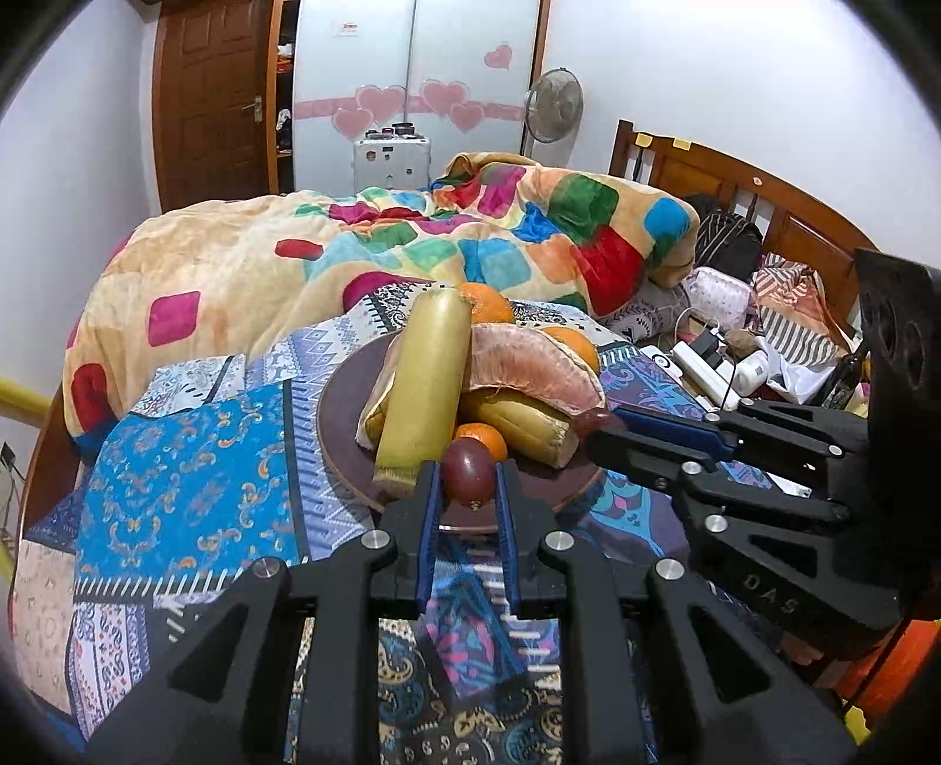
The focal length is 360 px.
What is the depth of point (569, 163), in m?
1.683
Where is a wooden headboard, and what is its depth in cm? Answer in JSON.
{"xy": [677, 160], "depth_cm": 108.6}
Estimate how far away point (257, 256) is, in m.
0.459
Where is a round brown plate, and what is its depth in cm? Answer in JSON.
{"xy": [347, 389], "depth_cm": 24.1}
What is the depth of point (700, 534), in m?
0.081
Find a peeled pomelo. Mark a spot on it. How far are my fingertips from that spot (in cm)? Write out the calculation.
Where the fingertips would meet: at (470, 473), depth ≈ 13.1 cm
Peeled pomelo: at (524, 359), depth ≈ 20.2 cm
Ahead = object depth - fingertip depth = 20.2 - 13.1 = 7.1 cm
Right of the fingertips ≈ 3.0 cm
Down from the fingertips ≈ -4.6 cm
Distance = sqrt(ahead^2 + right^2 + down^2) = sqrt(7.1^2 + 3.0^2 + (-4.6)^2) = 9.0 cm
